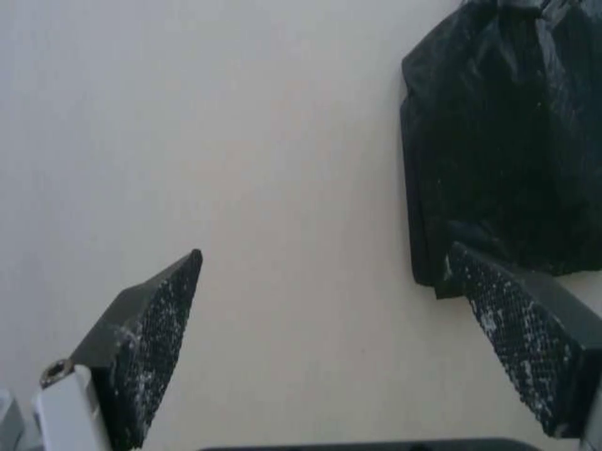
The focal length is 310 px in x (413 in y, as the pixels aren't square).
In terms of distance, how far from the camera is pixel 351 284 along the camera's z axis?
51.6cm

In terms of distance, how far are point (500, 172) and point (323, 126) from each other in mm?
264

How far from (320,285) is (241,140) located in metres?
0.223

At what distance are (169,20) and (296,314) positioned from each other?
16.29 inches

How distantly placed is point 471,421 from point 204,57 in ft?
2.132

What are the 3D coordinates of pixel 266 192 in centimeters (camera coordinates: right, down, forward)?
(-5.6, -4.5, 50.6)

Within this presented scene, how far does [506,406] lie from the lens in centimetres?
52.7

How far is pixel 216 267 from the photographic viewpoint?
52.6cm

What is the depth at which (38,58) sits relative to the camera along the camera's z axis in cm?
49.1

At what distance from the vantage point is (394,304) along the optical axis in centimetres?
51.7

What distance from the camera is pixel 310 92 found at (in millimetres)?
479

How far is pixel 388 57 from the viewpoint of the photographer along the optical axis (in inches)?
18.33

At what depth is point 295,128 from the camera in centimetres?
48.9

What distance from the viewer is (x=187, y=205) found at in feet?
1.693

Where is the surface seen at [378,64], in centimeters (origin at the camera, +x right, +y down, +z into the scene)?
(12.0, -19.0, 46.8)

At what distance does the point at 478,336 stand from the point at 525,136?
0.255 m

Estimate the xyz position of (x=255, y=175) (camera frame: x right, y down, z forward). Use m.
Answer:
(-0.074, -0.066, 0.504)

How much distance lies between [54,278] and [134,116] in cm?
25.4
